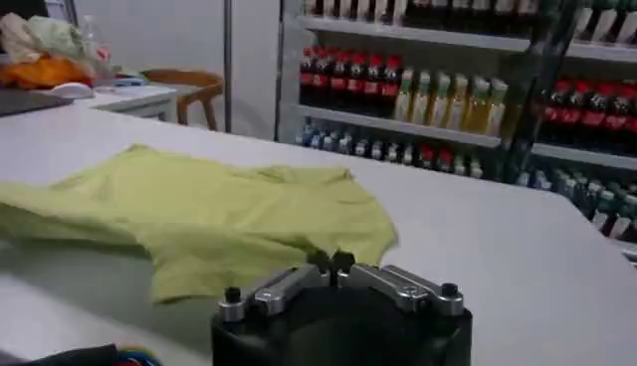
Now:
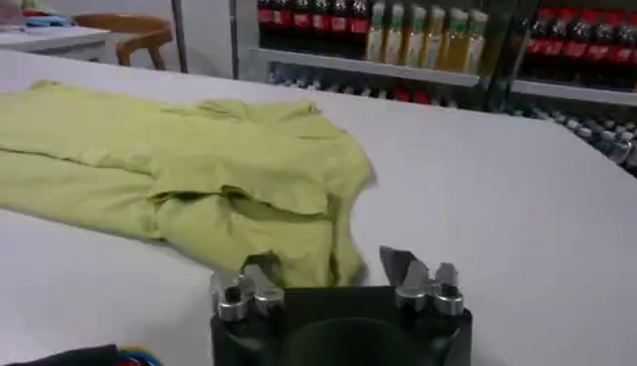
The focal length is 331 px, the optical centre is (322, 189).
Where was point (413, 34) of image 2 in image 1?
[438, 98]
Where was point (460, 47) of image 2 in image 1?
[482, 112]
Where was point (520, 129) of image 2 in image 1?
[526, 201]
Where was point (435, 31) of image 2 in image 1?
[459, 97]
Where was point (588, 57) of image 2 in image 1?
[606, 126]
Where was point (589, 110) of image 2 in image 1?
[613, 174]
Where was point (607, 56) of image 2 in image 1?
[625, 126]
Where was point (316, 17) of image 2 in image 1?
[351, 81]
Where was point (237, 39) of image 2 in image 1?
[281, 98]
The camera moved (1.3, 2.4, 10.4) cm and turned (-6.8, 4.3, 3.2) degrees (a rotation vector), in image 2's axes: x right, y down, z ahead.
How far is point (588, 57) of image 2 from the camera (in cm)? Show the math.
In image 1: (606, 126)
Lens distortion: small
Without the rotation = (606, 126) rotated by (6.8, -4.3, -3.2) degrees = (569, 74)
Parallax in x = 569 - 588 = -19 px
Pixels from centre = 569 - 322 = 247 px
Depth = (focal length × move right - pixels from centre × move ahead) / parallax = (331 × 1.3 - 247 × 10.4) / (-19) = (430.3 - 2568.8) / (-19) = -2138.5 / (-19) = 112.6 cm
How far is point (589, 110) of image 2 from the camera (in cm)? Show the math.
In image 1: (613, 174)
Lens distortion: small
Without the rotation = (613, 174) rotated by (6.8, -4.3, -3.2) degrees = (573, 121)
Parallax in x = 573 - 589 = -16 px
Pixels from centre = 573 - 322 = 251 px
Depth = (focal length × move right - pixels from centre × move ahead) / parallax = (331 × 1.3 - 251 × 10.4) / (-16) = (430.3 - 2610.4) / (-16) = -2180.1 / (-16) = 136.3 cm
